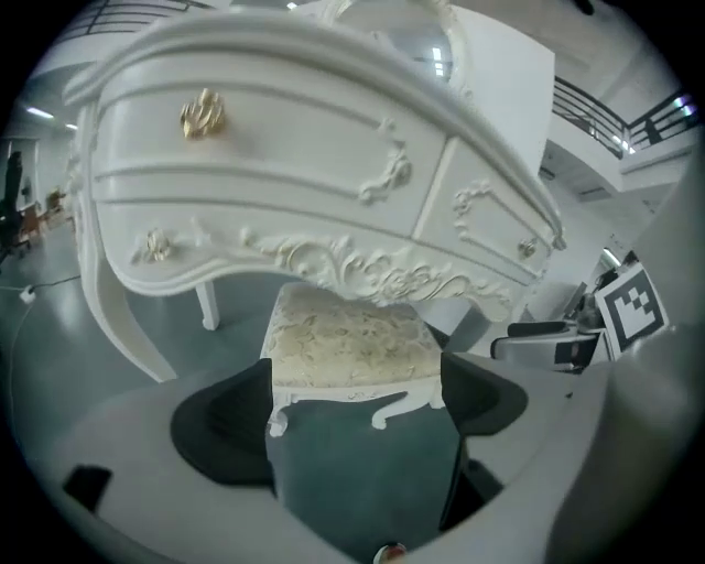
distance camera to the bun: No bun visible
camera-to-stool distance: 11 inches
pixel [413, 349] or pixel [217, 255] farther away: Pixel [413, 349]
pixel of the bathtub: Can't see any bathtub
